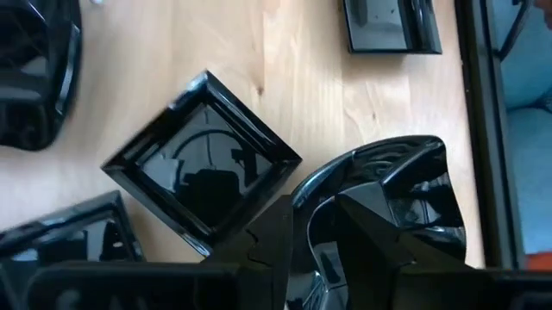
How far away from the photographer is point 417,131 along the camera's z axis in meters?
0.18

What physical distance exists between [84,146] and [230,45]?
9.0cm

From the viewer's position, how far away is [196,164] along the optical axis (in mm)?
134

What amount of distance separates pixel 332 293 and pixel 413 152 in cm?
7.3

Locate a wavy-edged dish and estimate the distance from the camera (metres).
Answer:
(392, 194), 0.127 metres

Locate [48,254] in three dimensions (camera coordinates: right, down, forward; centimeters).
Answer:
(-9.4, 4.0, 11.3)

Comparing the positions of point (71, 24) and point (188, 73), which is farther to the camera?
point (188, 73)

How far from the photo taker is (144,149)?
127 mm

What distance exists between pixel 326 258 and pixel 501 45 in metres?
0.20

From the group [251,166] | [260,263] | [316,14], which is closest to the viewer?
[260,263]

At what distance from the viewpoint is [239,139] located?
0.14 meters

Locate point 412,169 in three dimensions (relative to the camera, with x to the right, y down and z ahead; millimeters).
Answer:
(61, 5, 127)

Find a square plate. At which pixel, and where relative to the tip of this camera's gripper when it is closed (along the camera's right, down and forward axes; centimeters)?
[203, 168], offset (-4.6, -1.4, 2.5)

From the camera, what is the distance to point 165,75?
0.14 m

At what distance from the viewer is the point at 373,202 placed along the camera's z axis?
4.89 inches

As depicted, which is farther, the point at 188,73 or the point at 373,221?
the point at 188,73

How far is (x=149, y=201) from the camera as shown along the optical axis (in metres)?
0.12

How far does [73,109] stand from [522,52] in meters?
0.60

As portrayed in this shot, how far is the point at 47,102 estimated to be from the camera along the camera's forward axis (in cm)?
11.0
